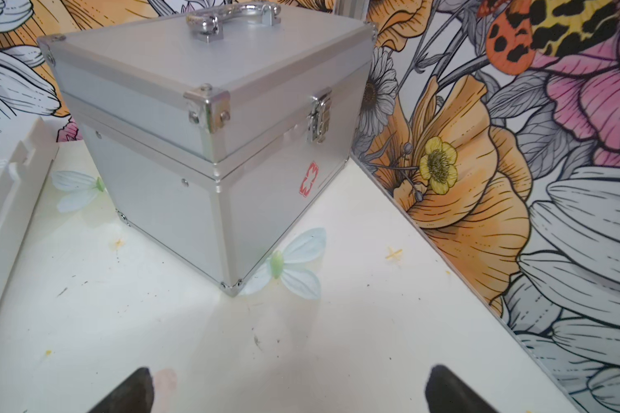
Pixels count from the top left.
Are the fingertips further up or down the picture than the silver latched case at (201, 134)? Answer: down
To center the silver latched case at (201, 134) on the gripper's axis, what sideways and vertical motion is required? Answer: 5 cm left; 6 cm up
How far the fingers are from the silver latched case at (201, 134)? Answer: 12 cm
